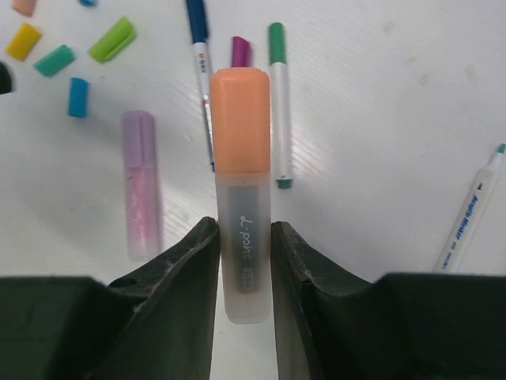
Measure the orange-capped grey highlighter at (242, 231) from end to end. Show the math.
Physical size ≈ 11.0 cm
Endpoints: (239, 68), (245, 322)
Size in the image = √((245 − 239)² + (322 − 68)²) = 254 px
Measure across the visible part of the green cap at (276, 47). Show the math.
Physical size ≈ 2.9 cm
Endpoints: (276, 22), (277, 62)
Size in the image = √((277 − 276)² + (62 − 22)²) = 40 px
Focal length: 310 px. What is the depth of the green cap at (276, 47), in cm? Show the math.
Depth = focal length × physical size ÷ size in the image = 310 × 2.9 ÷ 40 = 22.5 cm
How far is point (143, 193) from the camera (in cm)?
23.7
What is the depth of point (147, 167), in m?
0.238
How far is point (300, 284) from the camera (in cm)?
7.2
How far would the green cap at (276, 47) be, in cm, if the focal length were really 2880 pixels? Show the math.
Depth = focal length × physical size ÷ size in the image = 2880 × 2.9 ÷ 40 = 208.8 cm
